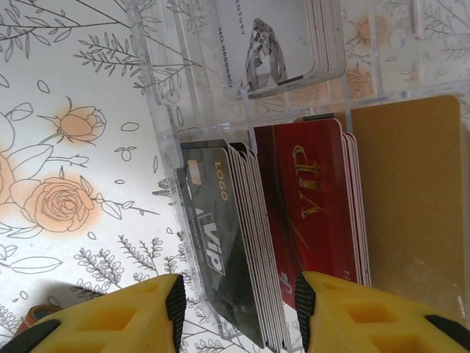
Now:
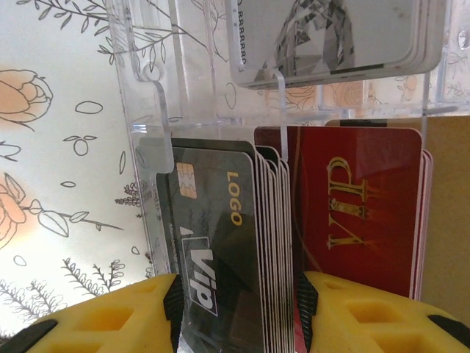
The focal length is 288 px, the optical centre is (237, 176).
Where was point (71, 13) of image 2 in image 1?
[115, 64]
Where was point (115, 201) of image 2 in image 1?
[152, 193]
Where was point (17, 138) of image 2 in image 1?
[86, 152]
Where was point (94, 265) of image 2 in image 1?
[140, 241]
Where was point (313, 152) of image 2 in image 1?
[283, 144]
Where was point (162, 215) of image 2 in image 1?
[184, 201]
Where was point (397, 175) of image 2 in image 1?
[332, 154]
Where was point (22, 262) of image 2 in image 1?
[93, 236]
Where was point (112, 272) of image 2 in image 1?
[153, 247]
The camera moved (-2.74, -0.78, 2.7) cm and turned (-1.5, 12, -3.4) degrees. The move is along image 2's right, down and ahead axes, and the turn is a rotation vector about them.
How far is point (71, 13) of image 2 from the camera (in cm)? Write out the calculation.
Same point in image 1: (115, 64)
Lens distortion: small
Without the rotation = (115, 64) rotated by (1.5, -12, 3.4) degrees = (42, 31)
Shift in x = 42 − 71 = -29 px
Pixels from centre = 42 − 237 = -195 px
Depth = (focal length × move right − pixels from centre × move ahead) / shift = (288 × (-2.74) − (-195) × 2.7) / (-29) = (-789.12 − (-526.5)) / (-29) = -262.62 / (-29) = 9.1 cm
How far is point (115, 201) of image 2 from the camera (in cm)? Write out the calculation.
Same point in image 1: (152, 193)
Lens distortion: small
Without the rotation = (152, 193) rotated by (1.5, -12, 3.4) degrees = (80, 179)
Shift in x = 80 − 115 = -35 px
Pixels from centre = 80 − 237 = -157 px
Depth = (focal length × move right − pixels from centre × move ahead) / shift = (288 × (-2.74) − (-157) × 2.7) / (-35) = (-789.12 − (-423.9)) / (-35) = -365.22 / (-35) = 10.4 cm
